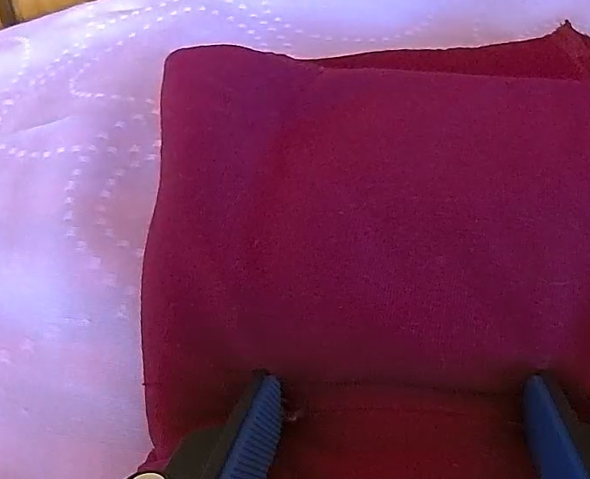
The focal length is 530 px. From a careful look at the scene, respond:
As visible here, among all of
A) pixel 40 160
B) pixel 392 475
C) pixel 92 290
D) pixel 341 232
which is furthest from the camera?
pixel 40 160

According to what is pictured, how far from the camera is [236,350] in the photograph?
120 millimetres

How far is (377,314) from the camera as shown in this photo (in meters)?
0.12

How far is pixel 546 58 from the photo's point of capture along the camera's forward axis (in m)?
0.19

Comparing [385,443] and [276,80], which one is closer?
[385,443]

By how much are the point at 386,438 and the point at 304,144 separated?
0.263ft

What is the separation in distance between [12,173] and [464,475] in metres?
0.20

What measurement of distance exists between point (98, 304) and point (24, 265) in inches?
1.53

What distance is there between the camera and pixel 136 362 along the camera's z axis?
0.14 meters

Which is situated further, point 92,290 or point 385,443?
point 92,290

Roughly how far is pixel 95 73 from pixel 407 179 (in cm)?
18.9

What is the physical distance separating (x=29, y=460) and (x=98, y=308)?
5.0 cm

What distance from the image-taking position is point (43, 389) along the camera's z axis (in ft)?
0.44

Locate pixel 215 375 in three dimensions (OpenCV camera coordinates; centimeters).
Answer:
(-1.9, 3.1, 12.0)

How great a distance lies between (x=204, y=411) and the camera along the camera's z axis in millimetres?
117

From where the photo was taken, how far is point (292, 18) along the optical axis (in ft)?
0.86

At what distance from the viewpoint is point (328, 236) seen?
0.13m

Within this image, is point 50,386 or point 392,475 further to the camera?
point 50,386

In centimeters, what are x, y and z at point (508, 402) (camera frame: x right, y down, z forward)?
(4.7, 3.7, 10.9)

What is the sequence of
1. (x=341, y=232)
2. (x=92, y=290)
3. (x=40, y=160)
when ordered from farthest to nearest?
(x=40, y=160) > (x=92, y=290) > (x=341, y=232)

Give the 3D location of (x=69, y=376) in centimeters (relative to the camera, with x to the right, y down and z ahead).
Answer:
(-6.5, 3.7, 13.7)

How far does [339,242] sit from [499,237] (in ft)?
0.12

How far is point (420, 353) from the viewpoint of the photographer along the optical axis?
11.4 cm
